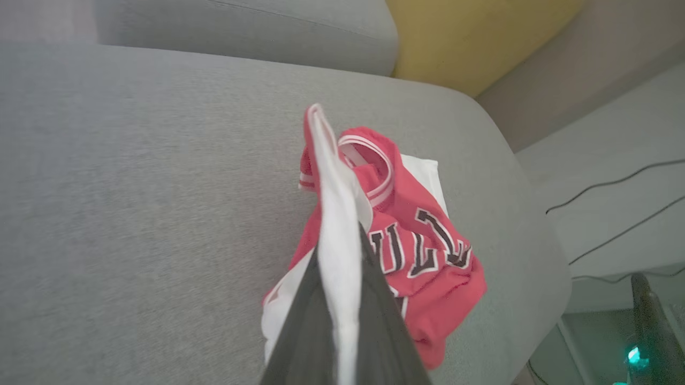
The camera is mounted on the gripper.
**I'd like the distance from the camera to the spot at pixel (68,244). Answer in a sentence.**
The z-distance from the camera to the spot at pixel (68,244) is 16.1 centimeters.

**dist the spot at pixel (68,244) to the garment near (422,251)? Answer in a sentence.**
The estimated distance from the garment near (422,251) to the spot at pixel (68,244) is 23.5 centimeters.

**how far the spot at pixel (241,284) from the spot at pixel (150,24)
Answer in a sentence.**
The spot at pixel (241,284) and the spot at pixel (150,24) sit about 40.6 centimeters from each other.

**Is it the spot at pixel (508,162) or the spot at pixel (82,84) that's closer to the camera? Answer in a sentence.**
Out of the spot at pixel (508,162) and the spot at pixel (82,84), closest to the camera is the spot at pixel (82,84).

